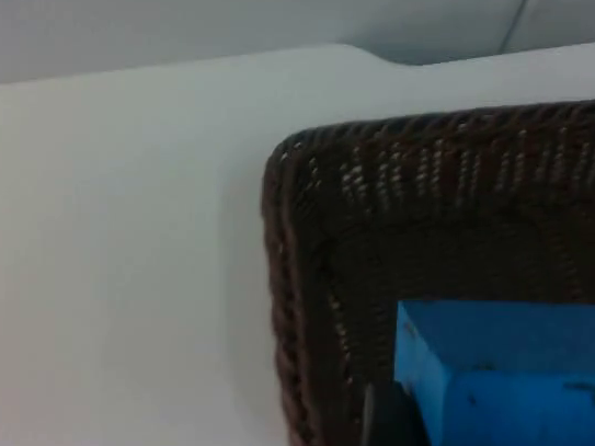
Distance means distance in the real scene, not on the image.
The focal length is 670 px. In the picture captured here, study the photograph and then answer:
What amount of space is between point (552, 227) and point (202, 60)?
0.253m

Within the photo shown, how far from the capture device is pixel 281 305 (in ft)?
1.035

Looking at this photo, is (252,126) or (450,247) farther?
(252,126)

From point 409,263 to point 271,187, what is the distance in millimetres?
99

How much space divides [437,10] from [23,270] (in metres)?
0.320

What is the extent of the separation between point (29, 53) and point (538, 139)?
1.031 feet

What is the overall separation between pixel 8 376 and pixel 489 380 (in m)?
0.339

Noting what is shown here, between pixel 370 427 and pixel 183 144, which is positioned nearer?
pixel 370 427

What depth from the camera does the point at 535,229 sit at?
15.79 inches

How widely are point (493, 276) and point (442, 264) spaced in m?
0.029

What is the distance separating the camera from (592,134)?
38.0cm

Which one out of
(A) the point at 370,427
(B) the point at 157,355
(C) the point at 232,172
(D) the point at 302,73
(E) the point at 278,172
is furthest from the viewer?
(D) the point at 302,73

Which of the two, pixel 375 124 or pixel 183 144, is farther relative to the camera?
pixel 183 144

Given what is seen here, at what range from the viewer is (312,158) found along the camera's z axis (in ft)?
1.180

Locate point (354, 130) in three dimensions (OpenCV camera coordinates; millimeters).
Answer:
(30, -49, 361)

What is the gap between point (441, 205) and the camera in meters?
0.401

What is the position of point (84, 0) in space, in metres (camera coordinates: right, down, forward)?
(-0.126, -0.131, 0.402)

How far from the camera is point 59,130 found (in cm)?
43.7

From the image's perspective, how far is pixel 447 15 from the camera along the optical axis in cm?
47.9

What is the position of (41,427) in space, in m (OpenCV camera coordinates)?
(-0.136, 0.109, 0.354)

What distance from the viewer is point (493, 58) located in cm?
47.8

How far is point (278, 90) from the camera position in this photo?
1.504 feet

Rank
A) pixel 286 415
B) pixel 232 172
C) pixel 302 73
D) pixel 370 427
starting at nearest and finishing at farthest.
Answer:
1. pixel 370 427
2. pixel 286 415
3. pixel 232 172
4. pixel 302 73
